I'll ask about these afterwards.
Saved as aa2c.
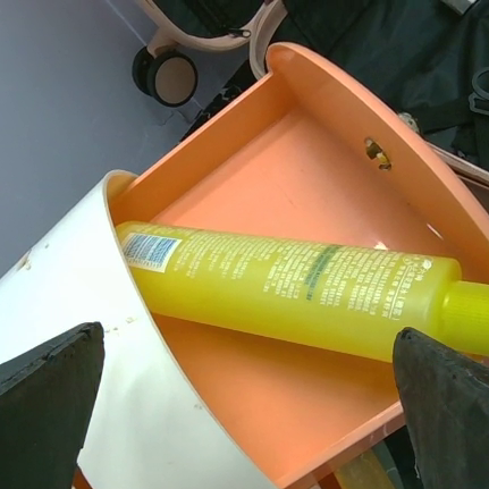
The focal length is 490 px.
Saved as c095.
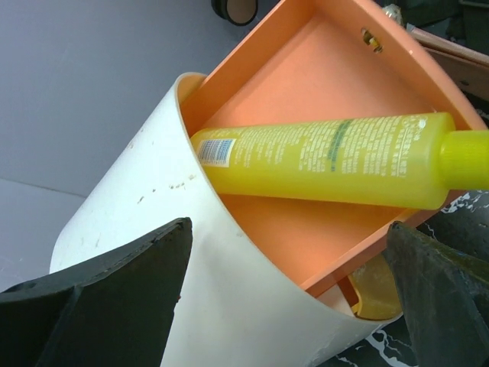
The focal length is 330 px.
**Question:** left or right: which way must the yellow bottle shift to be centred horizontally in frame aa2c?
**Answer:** left

